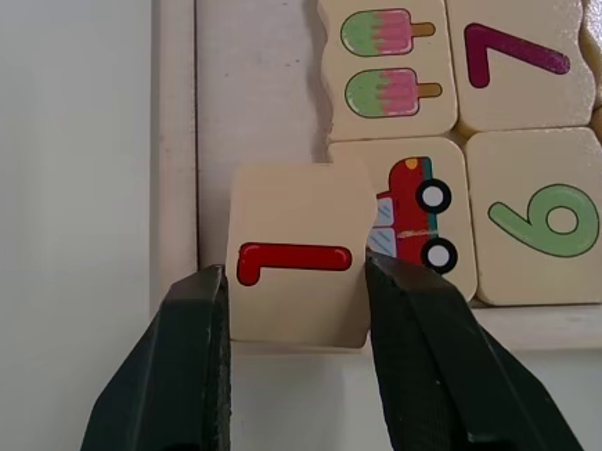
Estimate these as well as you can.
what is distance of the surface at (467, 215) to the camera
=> 118 millimeters or so.
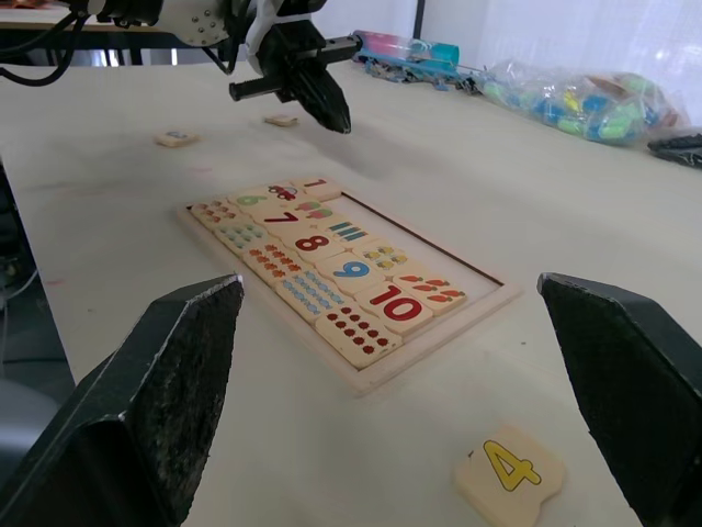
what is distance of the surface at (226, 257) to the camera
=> 261 millimeters or so.
